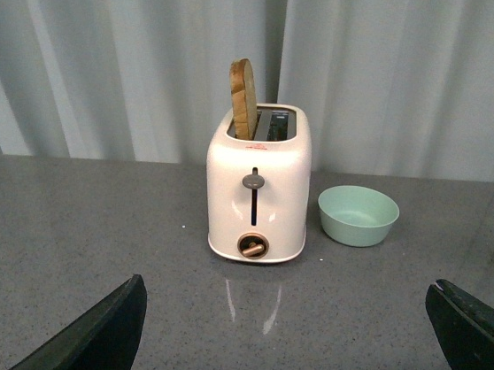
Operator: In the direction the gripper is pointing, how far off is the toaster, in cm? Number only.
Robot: 28
